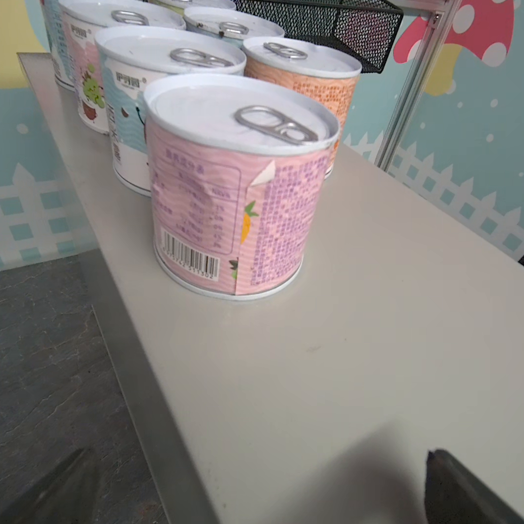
how wide the pink can at pixel (229, 251) is? Use a full sentence. The physical width of the pink can at pixel (229, 251) comes out to 2.5 inches.
how far is it the pink can at pixel (229, 251) to the yellow-orange can at pixel (314, 69)
Use a full sentence. The vector from the pink can at pixel (229, 251) to the yellow-orange can at pixel (314, 69) has a length of 4.6 inches.
What depth would a depth sensor at the camera report for the pink can at pixel (229, 251)? Use a full sentence. The camera's distance to the pink can at pixel (229, 251) comes out to 4.9 inches.
length the pink can at pixel (229, 251) please
Use a full sentence. Judging from the image, the pink can at pixel (229, 251) is about 3.7 inches long.
